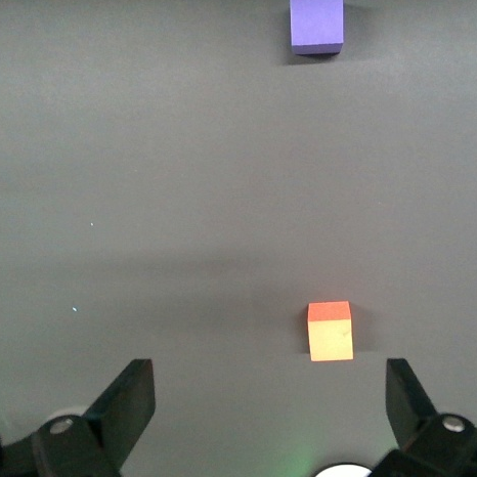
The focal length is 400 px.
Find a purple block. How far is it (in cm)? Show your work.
Pixel: (316, 8)
Edge pixels: (291, 21), (343, 19)
Size in pixels = √((343 - 291)² + (21 - 19)²) = 52 px
Actual size ≈ 6.1 cm
Depth = focal length × actual size / size in pixels = 400 × 6.1 / 52 = 46.9 cm
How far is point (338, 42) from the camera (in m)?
0.465
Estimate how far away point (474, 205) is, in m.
0.555
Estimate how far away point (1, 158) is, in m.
0.589
